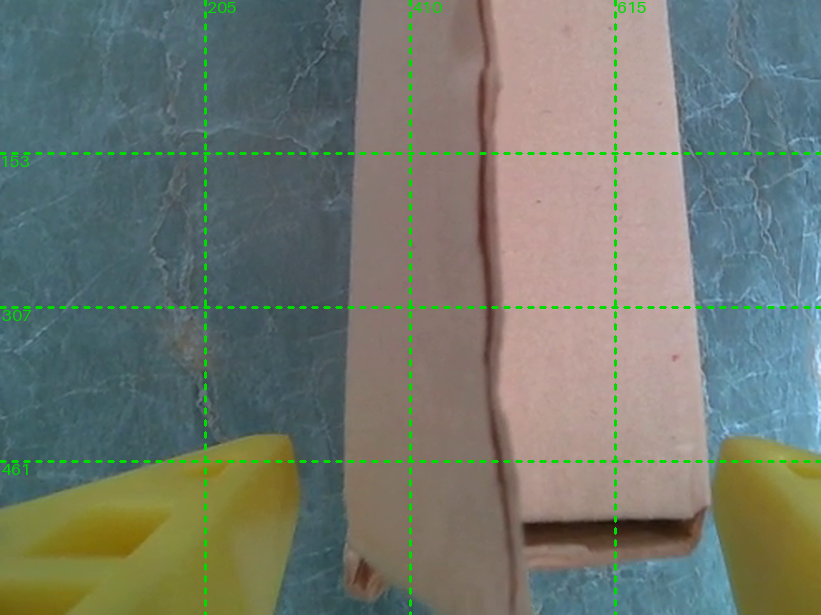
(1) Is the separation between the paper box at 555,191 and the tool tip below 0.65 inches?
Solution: no
